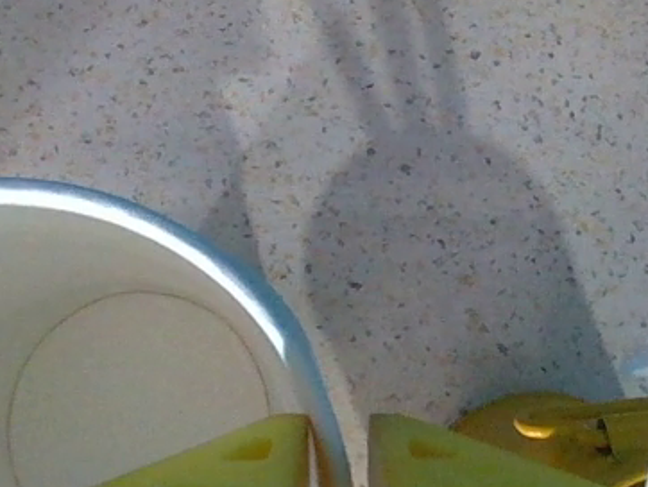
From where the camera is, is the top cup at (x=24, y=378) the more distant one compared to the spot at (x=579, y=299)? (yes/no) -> No.
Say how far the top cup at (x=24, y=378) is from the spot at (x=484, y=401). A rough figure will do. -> Approx. 16 cm.
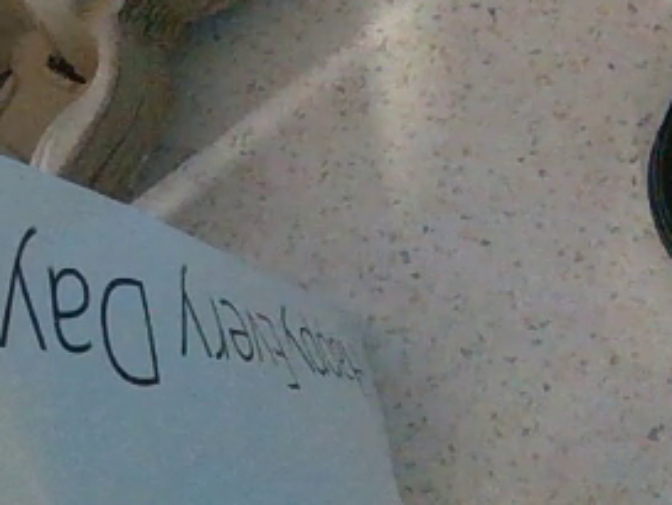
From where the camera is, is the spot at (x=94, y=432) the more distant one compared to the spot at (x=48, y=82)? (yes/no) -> No.
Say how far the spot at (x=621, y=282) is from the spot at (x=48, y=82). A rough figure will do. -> Approx. 22 cm.
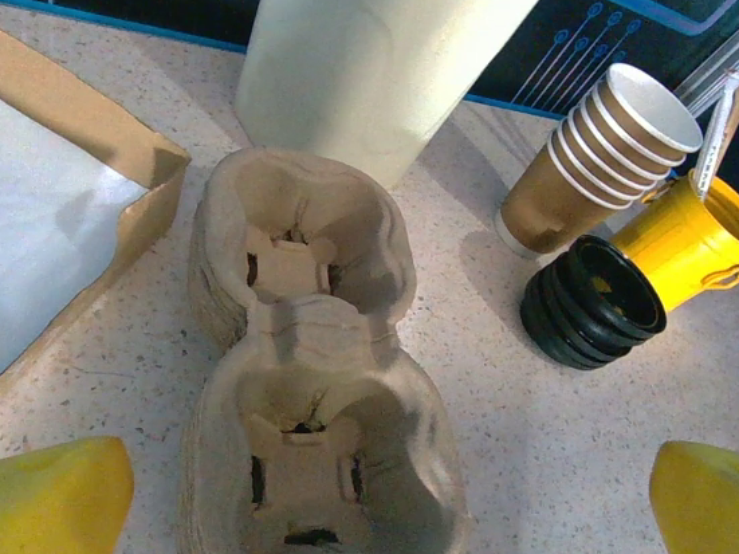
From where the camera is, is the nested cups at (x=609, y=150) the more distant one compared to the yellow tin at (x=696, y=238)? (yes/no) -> No.
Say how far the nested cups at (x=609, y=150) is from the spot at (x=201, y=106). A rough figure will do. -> Approx. 30 cm.
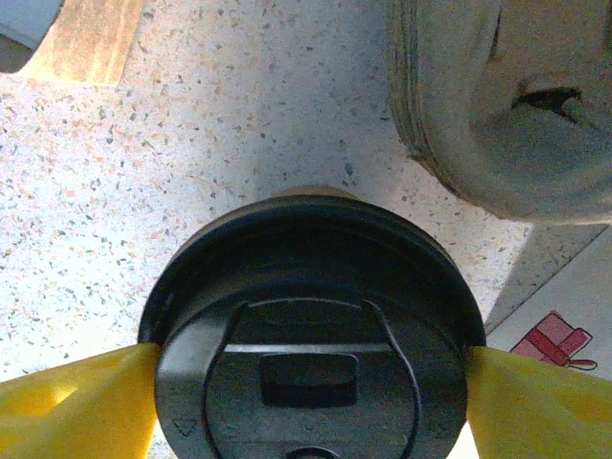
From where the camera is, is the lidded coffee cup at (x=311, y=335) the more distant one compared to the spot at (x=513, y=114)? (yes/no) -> No.
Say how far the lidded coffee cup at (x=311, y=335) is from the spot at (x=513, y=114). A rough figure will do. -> Approx. 10 cm.
